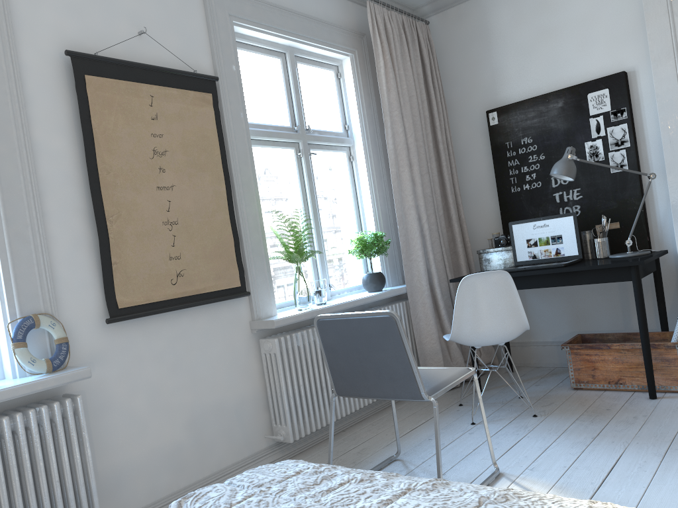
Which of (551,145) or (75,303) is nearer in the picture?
(75,303)

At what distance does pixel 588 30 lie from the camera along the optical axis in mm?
3859

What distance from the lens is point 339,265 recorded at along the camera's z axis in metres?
3.87

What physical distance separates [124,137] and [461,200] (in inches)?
103

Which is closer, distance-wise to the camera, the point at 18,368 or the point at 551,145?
the point at 18,368

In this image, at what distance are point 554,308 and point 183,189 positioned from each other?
2766 mm

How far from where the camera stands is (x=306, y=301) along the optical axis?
323cm

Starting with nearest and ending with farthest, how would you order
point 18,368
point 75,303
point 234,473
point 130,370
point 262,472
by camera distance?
point 262,472
point 18,368
point 75,303
point 130,370
point 234,473

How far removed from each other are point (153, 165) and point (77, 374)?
1003mm

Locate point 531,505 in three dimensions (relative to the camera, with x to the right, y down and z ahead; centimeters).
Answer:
(30, 37, 90)

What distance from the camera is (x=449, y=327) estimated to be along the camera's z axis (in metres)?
3.99

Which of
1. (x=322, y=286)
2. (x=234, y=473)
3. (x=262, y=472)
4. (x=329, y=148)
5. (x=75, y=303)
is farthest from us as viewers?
(x=329, y=148)

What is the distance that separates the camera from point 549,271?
3.41 m

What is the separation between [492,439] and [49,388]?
203cm

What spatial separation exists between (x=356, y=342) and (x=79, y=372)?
104 cm

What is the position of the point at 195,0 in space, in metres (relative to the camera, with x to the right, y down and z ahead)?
(-0.73, -1.35, 3.00)

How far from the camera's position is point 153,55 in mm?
2772

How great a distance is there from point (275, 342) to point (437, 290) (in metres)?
1.41

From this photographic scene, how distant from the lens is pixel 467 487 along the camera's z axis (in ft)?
3.37

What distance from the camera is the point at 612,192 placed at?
3821 millimetres

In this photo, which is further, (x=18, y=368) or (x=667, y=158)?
(x=667, y=158)

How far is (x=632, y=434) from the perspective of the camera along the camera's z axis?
2.72m

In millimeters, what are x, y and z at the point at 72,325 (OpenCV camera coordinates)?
(-1064, 241, 2344)
